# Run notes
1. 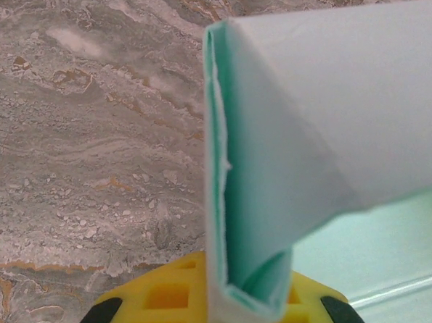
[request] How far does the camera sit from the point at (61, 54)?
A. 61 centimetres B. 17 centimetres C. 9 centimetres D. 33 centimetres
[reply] B. 17 centimetres
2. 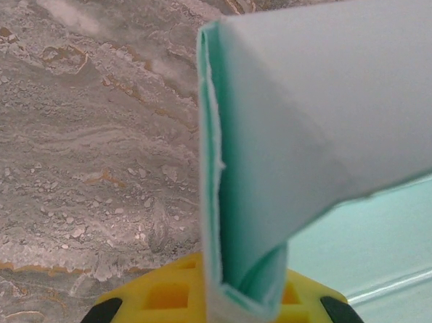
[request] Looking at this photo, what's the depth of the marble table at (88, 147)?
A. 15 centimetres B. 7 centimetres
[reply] A. 15 centimetres
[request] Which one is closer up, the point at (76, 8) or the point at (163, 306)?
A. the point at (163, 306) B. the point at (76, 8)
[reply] A. the point at (163, 306)
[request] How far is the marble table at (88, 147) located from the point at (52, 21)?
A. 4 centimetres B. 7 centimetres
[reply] B. 7 centimetres
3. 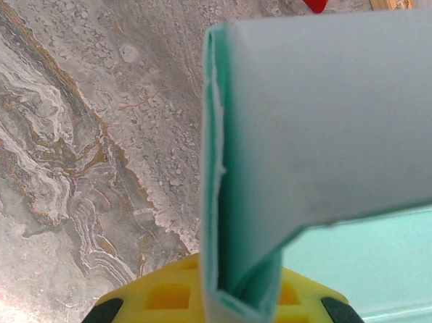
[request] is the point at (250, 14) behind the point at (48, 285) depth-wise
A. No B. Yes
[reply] B. Yes
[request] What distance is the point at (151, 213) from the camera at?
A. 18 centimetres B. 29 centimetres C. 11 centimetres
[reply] A. 18 centimetres
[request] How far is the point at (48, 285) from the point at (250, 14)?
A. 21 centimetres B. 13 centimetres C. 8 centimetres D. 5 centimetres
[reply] A. 21 centimetres
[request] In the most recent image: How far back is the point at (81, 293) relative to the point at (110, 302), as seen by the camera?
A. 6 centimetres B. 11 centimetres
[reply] B. 11 centimetres
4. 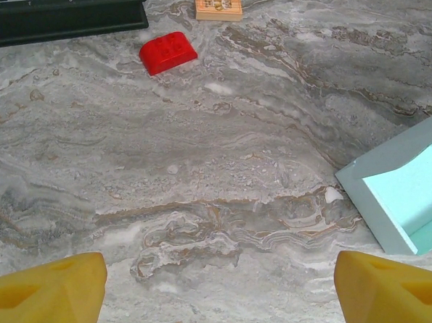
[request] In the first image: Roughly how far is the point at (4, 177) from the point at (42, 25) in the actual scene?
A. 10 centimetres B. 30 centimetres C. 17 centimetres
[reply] A. 10 centimetres
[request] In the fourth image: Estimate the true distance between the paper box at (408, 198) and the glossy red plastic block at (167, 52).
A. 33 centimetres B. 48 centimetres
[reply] A. 33 centimetres
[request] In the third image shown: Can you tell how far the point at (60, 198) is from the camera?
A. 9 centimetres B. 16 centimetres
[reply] B. 16 centimetres
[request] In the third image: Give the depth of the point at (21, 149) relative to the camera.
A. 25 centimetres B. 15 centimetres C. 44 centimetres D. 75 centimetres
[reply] B. 15 centimetres
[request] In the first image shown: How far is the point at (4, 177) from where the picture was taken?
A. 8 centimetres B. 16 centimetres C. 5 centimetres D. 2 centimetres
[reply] B. 16 centimetres
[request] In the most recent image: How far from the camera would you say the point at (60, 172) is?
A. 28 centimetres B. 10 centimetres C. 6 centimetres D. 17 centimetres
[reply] A. 28 centimetres
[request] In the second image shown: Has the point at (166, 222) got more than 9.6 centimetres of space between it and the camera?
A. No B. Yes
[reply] B. Yes
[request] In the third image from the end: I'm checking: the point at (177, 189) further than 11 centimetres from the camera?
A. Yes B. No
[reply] A. Yes
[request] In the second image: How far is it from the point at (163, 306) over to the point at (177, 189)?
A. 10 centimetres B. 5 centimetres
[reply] A. 10 centimetres
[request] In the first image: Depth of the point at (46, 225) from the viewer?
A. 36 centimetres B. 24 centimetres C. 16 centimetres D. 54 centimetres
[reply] C. 16 centimetres
